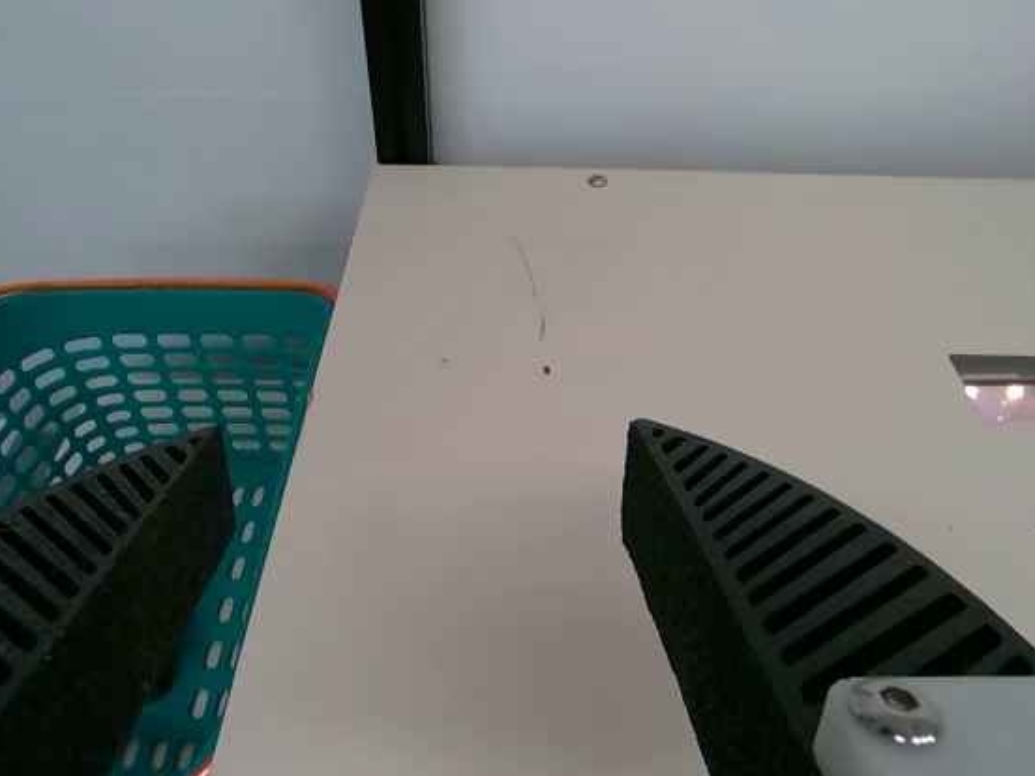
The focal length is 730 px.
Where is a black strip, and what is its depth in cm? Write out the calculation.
Position in the image: (387, 47)
Opposite edges: (371, 82), (427, 78)
Apparent size = √((427 − 371)² + (82 − 78)²) = 56 px
Real size ≈ 4.0 cm
Depth = focal length × real size ÷ apparent size = 730 × 4.0 ÷ 56 = 52.1 cm
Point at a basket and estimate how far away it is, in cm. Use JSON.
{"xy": [57, 379], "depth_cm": 55.4}
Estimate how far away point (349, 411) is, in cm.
39.5
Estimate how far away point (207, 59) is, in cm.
54.5
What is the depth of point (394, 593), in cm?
32.5
